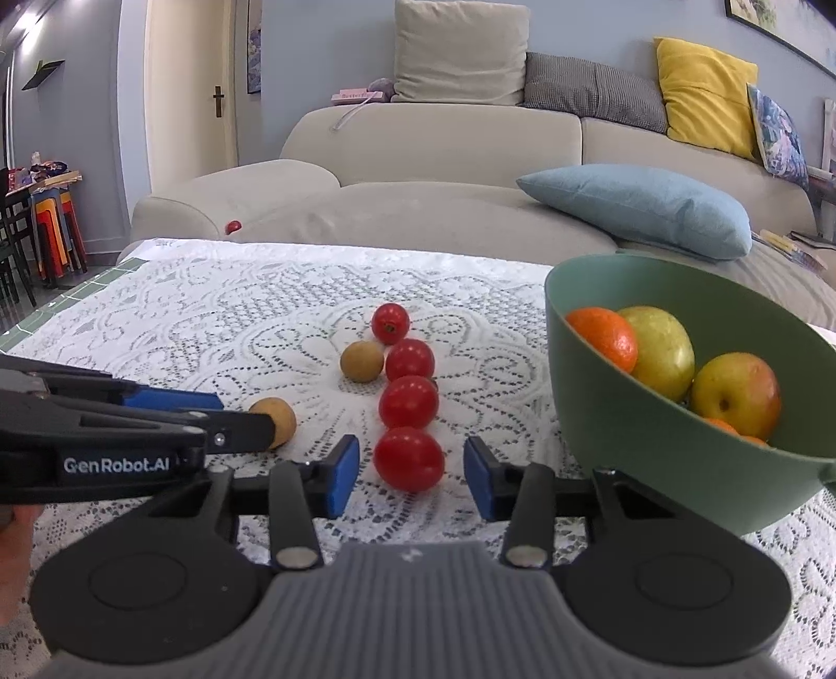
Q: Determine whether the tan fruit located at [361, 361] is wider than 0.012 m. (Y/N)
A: Y.
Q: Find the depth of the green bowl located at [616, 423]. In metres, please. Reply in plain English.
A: Its depth is about 0.123 m.
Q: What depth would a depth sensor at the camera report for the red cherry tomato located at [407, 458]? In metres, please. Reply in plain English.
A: Estimated at 0.164 m.
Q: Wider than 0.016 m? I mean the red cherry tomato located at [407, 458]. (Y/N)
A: Y.
